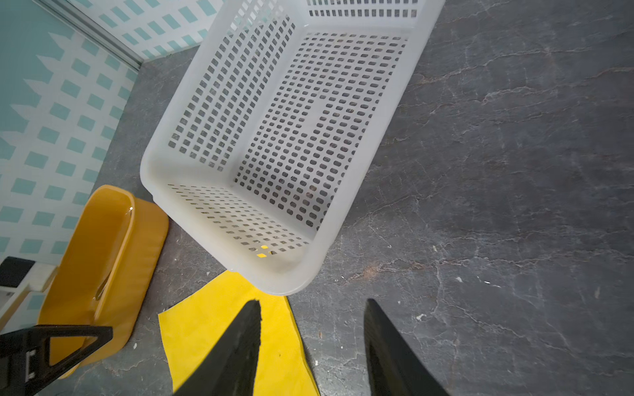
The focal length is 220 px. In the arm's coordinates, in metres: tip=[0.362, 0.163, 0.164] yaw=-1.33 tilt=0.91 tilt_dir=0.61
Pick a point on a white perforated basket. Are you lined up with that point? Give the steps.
White perforated basket: at (265, 142)
Where the gripper would land if lowered vertically: (372, 295)
Gap right in the picture ≈ -0.134 m
Gap up in the picture ≈ 0.192 m
Picture right, in the arm's axes = (cos(yaw), sin(yaw)) = (cos(-1.33), sin(-1.33)) = (0.238, -0.971)
Picture up, in the arm's axes = (-sin(yaw), cos(yaw)) = (0.971, 0.238)
Move = gap right × picture right + gap up × picture up = -0.134 × (0.238, -0.971) + 0.192 × (0.971, 0.238) = (0.155, 0.176) m
Goal = tip + move = (0.362, 0.163) + (0.155, 0.176) = (0.517, 0.339) m
Distance to move = √(0.155² + 0.176²) = 0.235 m
Lined up (within 0.02 m)? 0.235 ≥ 0.02, so no
